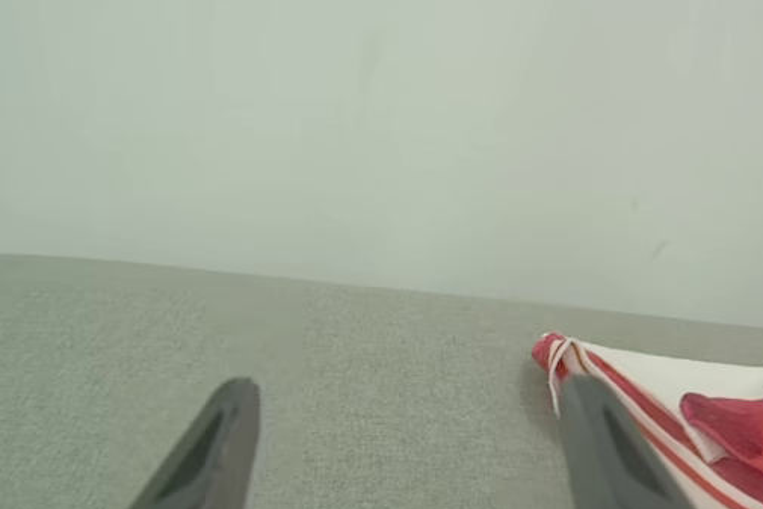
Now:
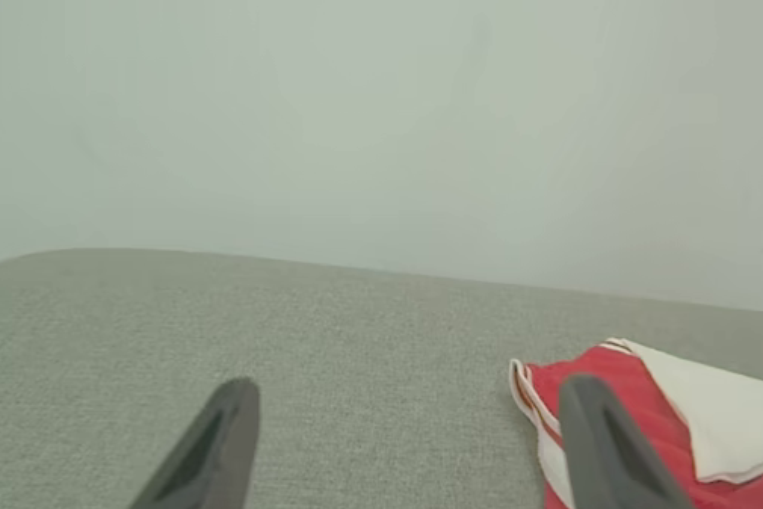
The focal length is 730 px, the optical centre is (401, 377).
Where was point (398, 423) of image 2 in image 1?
[274, 433]
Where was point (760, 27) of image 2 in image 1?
[637, 44]
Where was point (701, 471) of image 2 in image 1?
hidden
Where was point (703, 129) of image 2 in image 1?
[586, 140]
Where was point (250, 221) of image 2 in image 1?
[137, 225]
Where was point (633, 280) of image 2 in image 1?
[524, 286]
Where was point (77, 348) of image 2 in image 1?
out of view
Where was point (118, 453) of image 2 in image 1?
out of view
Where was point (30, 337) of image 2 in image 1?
out of view
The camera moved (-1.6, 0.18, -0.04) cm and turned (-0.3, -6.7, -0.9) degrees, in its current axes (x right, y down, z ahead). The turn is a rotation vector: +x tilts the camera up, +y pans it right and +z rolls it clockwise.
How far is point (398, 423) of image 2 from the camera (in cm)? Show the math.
In image 1: (274, 433)
Lens distortion: small
Without the rotation = (274, 433) rotated by (0.3, 6.7, 0.9) degrees = (360, 427)
Shift in x = 360 - 398 = -38 px
Pixels from centre = 360 - 401 = -41 px
Depth = (focal length * move right - pixels from centre * move ahead) / shift = (730 * (-1.6) - (-41) * (-0.04)) / (-38) = (-1168 - 1.64) / (-38) = -1169.64 / (-38) = 30.8 cm
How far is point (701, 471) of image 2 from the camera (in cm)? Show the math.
In image 1: hidden, so can't triangulate
Depth: about 28.9 cm
